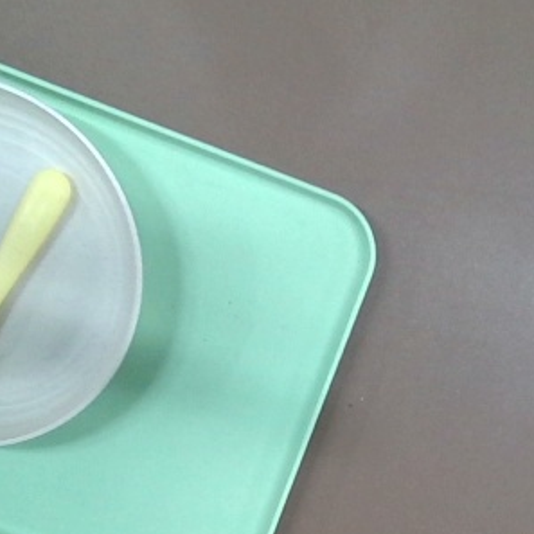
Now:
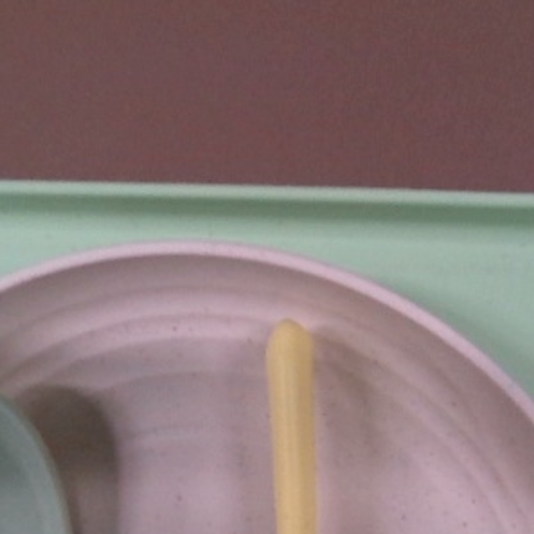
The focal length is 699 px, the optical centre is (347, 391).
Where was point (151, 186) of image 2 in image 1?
[2, 62]
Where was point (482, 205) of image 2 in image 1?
[140, 121]
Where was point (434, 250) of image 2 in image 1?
[117, 134]
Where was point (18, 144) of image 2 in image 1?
out of view
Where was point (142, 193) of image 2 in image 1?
out of view
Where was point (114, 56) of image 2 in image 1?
out of view
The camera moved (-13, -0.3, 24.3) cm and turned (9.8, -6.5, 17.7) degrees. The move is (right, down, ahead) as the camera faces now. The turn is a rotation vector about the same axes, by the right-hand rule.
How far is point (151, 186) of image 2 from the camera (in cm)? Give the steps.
Match in image 1: (2, 62)
Lens distortion: small
Corrected for the turn = (2, 62) rotated by (-9.8, 6.5, -17.7) degrees = (52, 304)
Parallax in y = 304 - 186 = 118 px
Pixels from centre = 304 - 391 = -87 px
Depth = (focal length · move down - pixels from centre · move ahead) / parallax = (699 · (-0.3) - (-87) · 24.3) / 118 = (-209.7 - (-2114.1)) / 118 = 1904.4 / 118 = 16.1 cm
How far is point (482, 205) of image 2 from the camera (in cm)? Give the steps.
Match in image 1: (140, 121)
Lens distortion: small
Corrected for the turn = (140, 121) rotated by (-9.8, 6.5, -17.7) degrees = (180, 313)
Parallax in x = 180 - 482 = -302 px
Pixels from centre = 180 - 347 = -167 px
Depth = (focal length · move right - pixels from centre · move ahead) / parallax = (699 · (-13) - (-167) · 24.3) / (-302) = (-9087 - (-4058.1)) / (-302) = -5028.9 / (-302) = 16.7 cm
